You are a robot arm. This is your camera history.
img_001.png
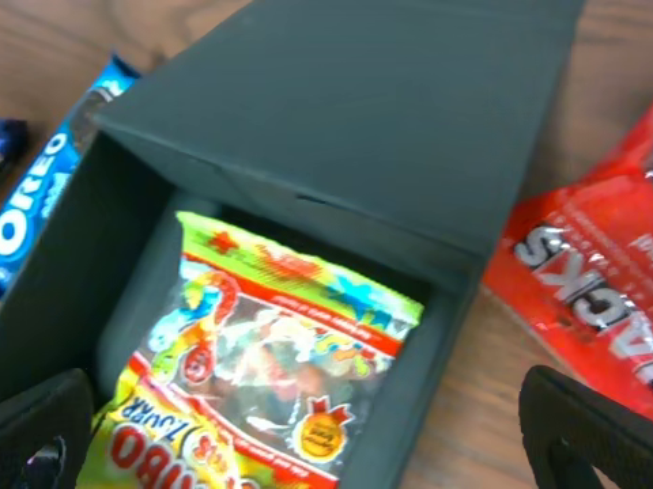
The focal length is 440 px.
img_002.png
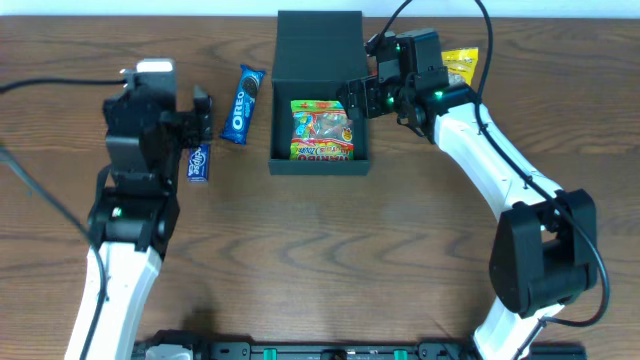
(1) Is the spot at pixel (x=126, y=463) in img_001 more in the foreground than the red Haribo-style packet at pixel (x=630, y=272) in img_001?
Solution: No
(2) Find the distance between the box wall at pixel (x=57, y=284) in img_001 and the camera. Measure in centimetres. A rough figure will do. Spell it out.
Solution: Twenty-three centimetres
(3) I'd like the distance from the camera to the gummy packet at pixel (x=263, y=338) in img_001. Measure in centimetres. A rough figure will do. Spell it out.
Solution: Twenty-two centimetres
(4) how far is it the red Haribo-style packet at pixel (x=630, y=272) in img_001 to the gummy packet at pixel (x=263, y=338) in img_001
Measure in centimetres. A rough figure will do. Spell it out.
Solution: Seventeen centimetres
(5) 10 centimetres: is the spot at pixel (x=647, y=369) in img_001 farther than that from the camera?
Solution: Yes
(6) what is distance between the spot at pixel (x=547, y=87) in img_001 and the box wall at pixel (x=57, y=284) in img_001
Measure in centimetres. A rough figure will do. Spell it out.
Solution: Twenty-seven centimetres
